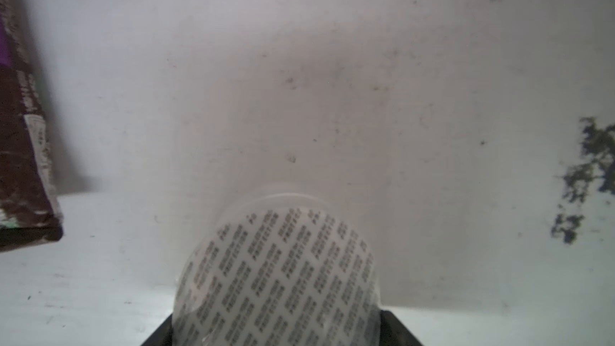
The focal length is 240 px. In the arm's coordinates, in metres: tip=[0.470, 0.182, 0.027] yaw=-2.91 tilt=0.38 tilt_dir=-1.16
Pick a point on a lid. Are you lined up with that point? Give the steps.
Lid: pixel (278, 308)
Spot straight below the gripper: (283, 323)
Gap right in the picture ≈ 0.000 m
Gap up in the picture ≈ 0.018 m
Picture right, in the arm's axes = (cos(yaw), sin(yaw)) = (cos(-2.91), sin(-2.91)) = (-0.973, -0.230)
Picture up, in the arm's axes = (-sin(yaw), cos(yaw)) = (0.230, -0.973)
Move = gap right × picture right + gap up × picture up = 0.000 × (-0.973, -0.230) + 0.018 × (0.230, -0.973) = (0.004, -0.018) m
Target = tip + move = (0.470, 0.182) + (0.004, -0.018) = (0.474, 0.164) m
Distance to move = √(0.004² + (-0.018)²) = 0.018 m
Lined up (within 0.02 m)? 0.018 < 0.02, so yes
